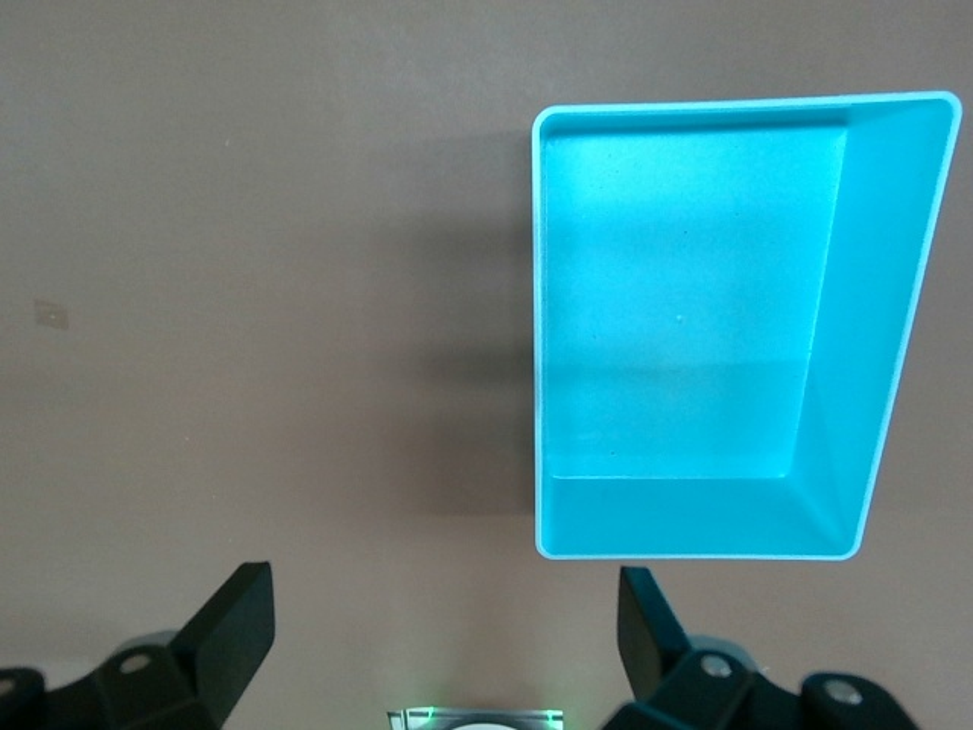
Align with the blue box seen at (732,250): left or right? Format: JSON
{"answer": "right"}
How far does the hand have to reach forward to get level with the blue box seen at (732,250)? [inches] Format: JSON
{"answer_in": 12.3}
